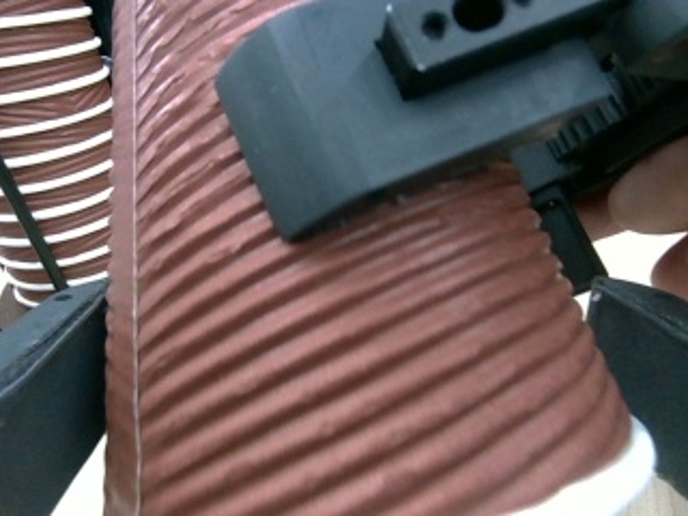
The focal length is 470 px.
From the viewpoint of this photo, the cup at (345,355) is 5 cm away.
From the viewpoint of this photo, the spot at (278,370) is 5 cm away.
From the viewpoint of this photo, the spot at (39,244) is 22 cm away.
